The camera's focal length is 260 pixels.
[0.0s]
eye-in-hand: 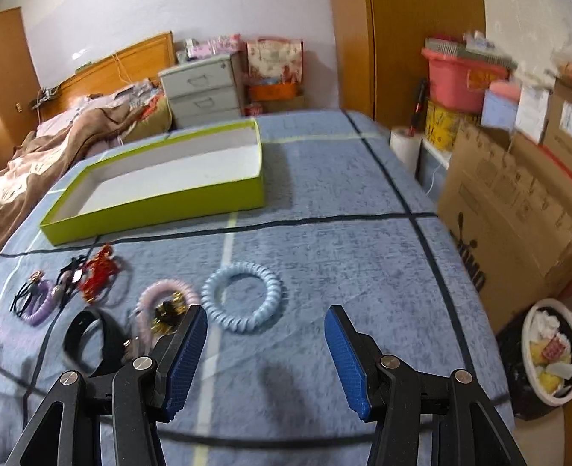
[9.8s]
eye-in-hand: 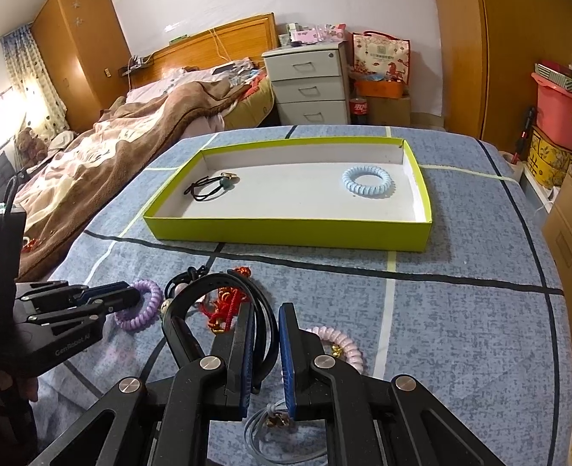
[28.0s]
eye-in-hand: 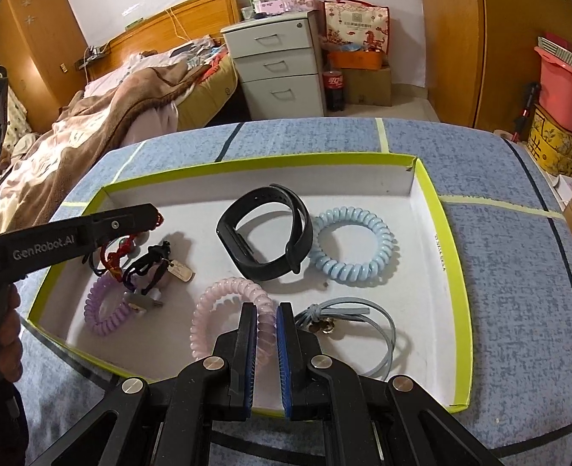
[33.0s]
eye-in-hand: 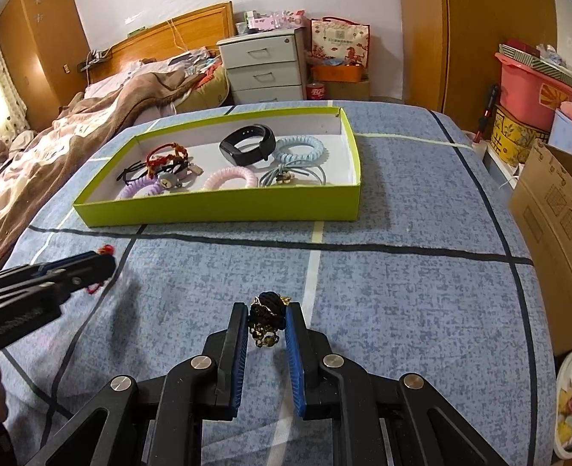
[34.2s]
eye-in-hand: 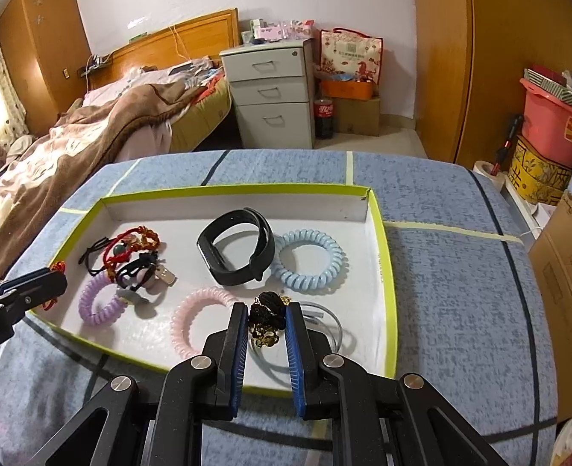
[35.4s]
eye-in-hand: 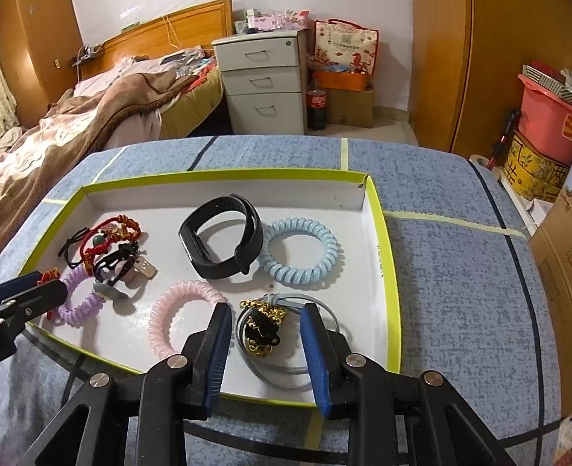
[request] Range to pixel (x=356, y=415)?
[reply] 5.7 centimeters
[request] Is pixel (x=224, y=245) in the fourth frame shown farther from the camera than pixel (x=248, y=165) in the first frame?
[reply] nope
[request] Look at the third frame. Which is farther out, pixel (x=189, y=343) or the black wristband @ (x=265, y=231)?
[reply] the black wristband @ (x=265, y=231)
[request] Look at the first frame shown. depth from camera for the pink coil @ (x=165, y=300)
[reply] 16.9 centimeters
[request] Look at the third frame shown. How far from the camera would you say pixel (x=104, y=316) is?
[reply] 15.1 centimeters
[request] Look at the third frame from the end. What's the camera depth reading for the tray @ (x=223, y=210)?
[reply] 19.5 centimeters
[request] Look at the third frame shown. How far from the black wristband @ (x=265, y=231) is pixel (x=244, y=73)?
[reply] 120.5 centimeters
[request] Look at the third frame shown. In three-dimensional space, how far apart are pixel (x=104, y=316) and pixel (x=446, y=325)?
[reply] 21.5 centimeters
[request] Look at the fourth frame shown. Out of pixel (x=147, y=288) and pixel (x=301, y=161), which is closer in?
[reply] pixel (x=147, y=288)
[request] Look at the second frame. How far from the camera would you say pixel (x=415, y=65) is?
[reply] 128.0 centimeters
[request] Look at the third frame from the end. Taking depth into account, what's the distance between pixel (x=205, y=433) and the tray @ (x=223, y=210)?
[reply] 15.2 centimeters
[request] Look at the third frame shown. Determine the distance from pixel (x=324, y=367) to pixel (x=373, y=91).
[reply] 152.7 centimeters
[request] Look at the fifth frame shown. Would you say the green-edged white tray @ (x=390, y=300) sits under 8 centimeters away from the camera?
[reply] nope
